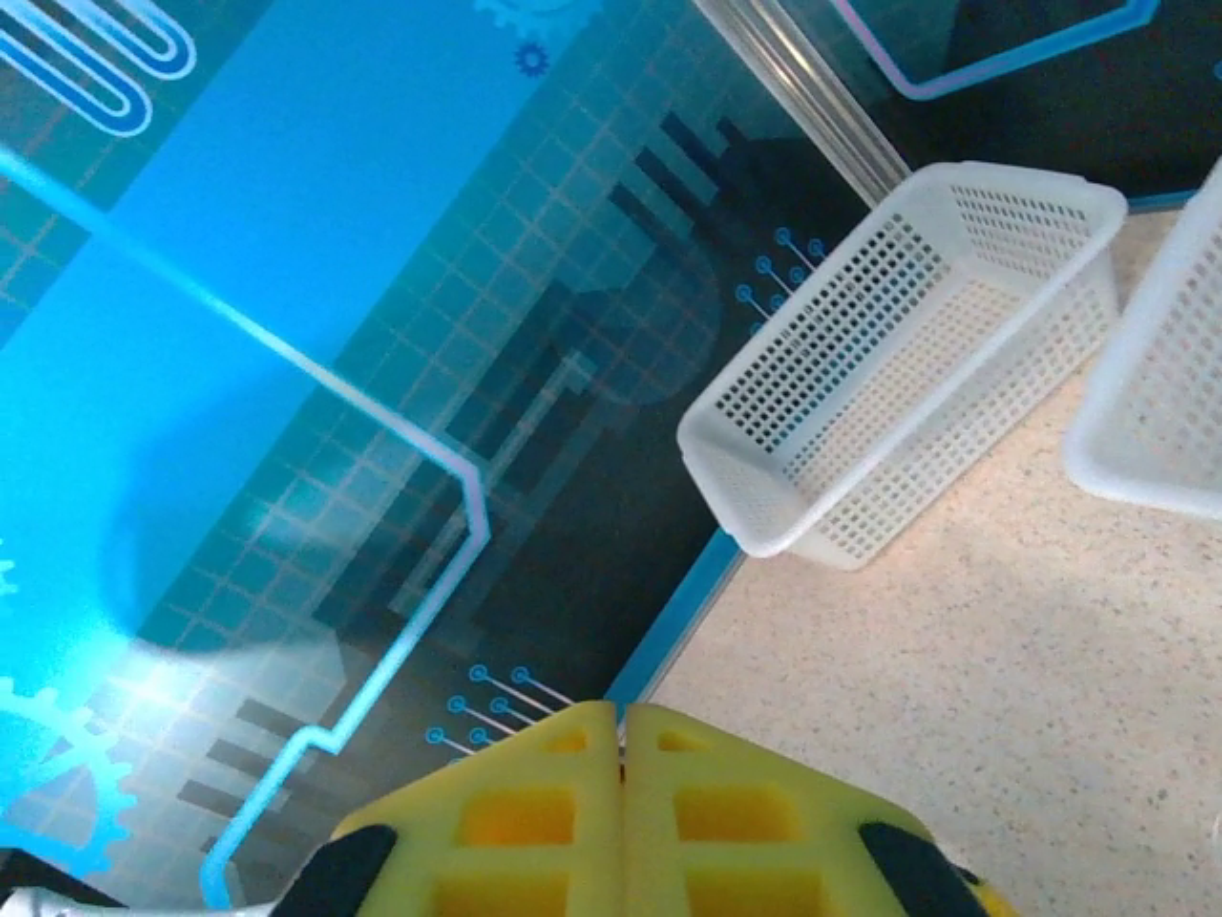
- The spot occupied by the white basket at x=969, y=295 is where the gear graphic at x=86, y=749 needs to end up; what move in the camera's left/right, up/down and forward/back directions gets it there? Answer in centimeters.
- right 76.6 cm, up 39.4 cm, forward 7.5 cm
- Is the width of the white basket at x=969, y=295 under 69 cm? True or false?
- true
